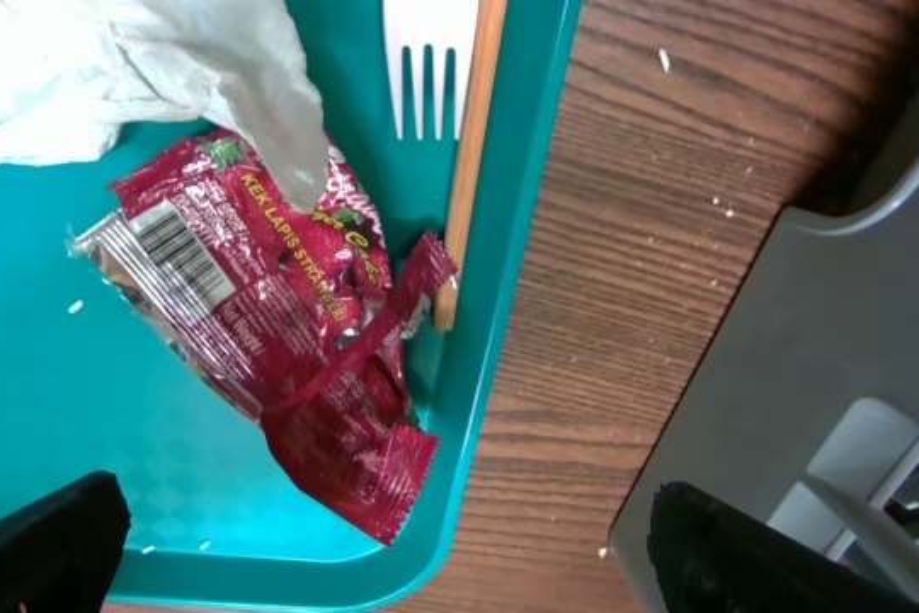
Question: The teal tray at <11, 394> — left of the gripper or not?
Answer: yes

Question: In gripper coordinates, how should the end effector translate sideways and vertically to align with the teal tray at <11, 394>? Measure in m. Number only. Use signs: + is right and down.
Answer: [-0.136, 0.043]

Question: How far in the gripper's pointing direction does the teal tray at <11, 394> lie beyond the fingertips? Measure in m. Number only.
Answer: 0.093

